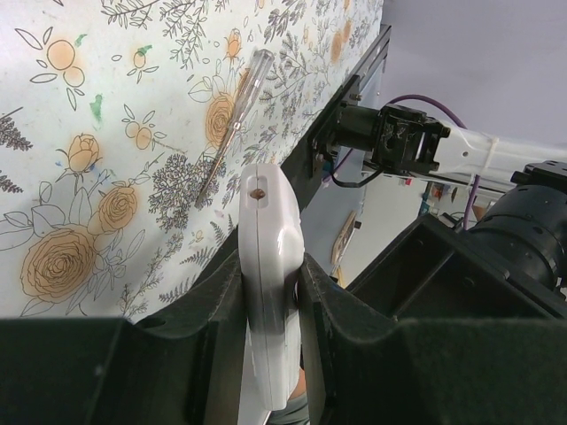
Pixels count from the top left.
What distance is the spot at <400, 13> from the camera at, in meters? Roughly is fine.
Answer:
0.64
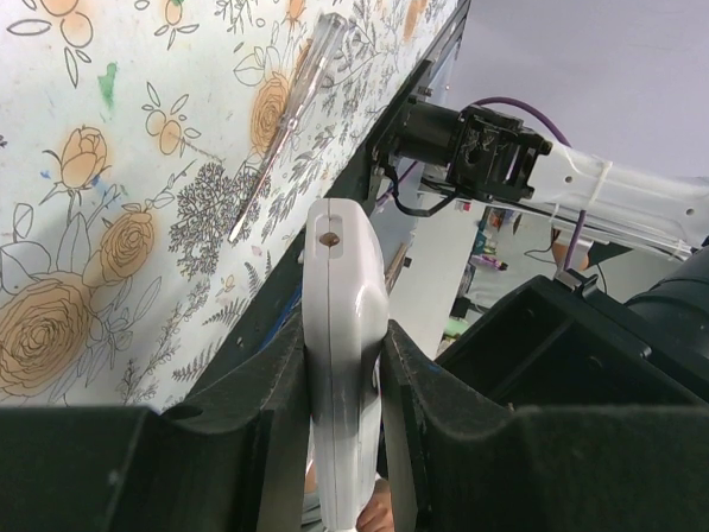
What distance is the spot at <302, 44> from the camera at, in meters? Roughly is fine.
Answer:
0.24
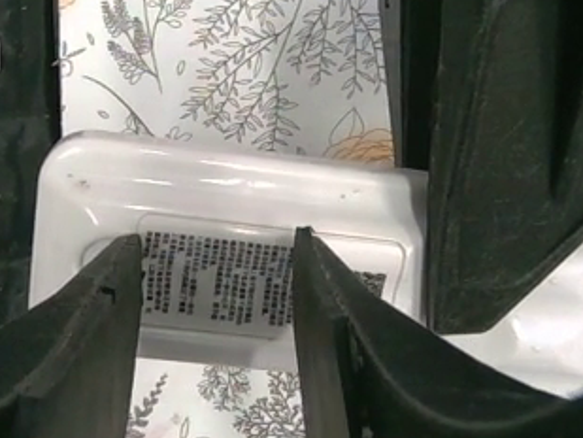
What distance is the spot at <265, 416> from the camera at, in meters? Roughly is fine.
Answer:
0.26
